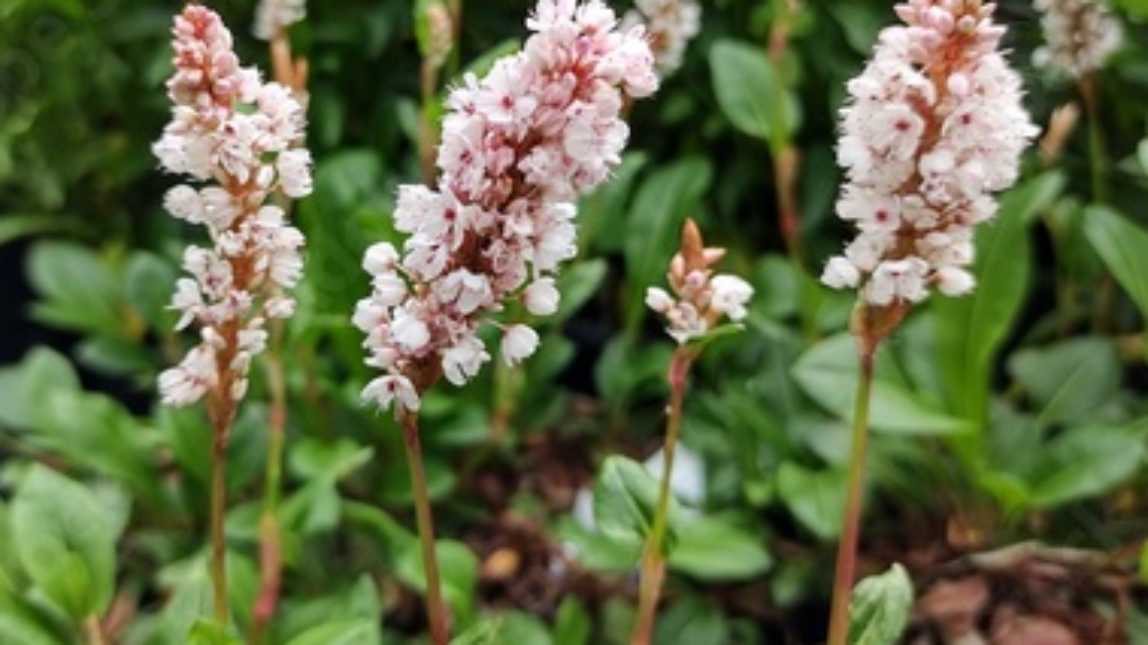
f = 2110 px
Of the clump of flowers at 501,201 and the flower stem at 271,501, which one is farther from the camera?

The flower stem is the farther one.

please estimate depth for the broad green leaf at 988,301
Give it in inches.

16.8 in.

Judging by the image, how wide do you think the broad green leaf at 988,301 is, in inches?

Probably around 0.7 in.

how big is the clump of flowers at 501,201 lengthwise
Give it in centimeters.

It comes to about 6.3 cm.

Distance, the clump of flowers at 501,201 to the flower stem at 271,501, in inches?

That's roughly 4.8 in.

